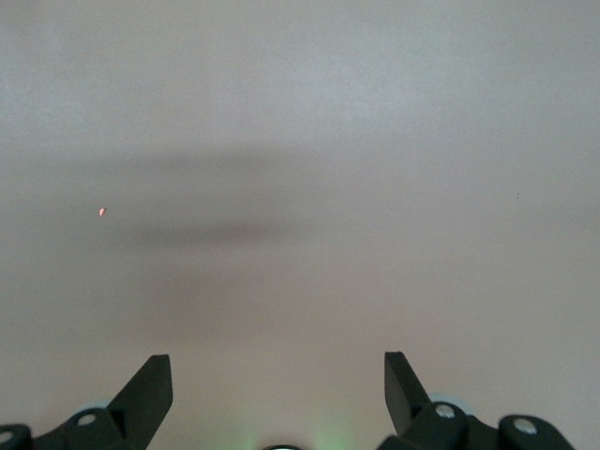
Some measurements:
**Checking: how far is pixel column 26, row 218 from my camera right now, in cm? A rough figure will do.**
It's roughly 57 centimetres from the lens.

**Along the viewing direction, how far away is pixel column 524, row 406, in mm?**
Depth: 687 millimetres.

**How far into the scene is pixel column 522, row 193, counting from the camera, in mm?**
Its depth is about 561 millimetres.

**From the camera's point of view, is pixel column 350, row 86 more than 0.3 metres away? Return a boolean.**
True

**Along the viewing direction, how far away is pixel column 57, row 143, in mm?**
Somewhere near 532 millimetres.

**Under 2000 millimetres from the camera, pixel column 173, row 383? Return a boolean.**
True

